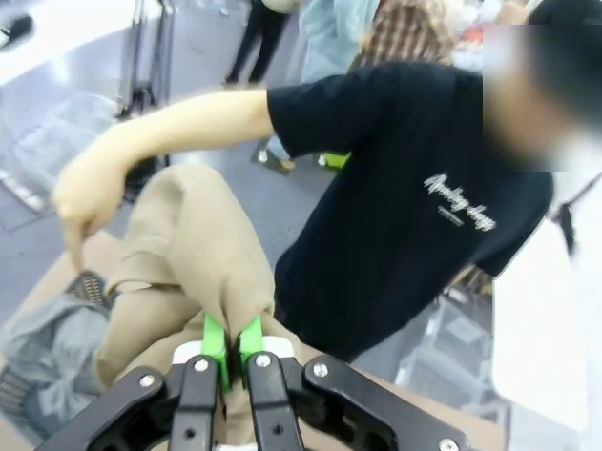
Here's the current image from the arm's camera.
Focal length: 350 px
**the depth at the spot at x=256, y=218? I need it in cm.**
roughly 202.3 cm

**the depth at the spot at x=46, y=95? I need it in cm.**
roughly 204.1 cm

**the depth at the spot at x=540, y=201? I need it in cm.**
roughly 45.9 cm

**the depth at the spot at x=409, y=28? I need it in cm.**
roughly 161.6 cm

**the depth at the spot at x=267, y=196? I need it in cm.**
roughly 214.7 cm

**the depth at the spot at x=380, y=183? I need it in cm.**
roughly 51.2 cm

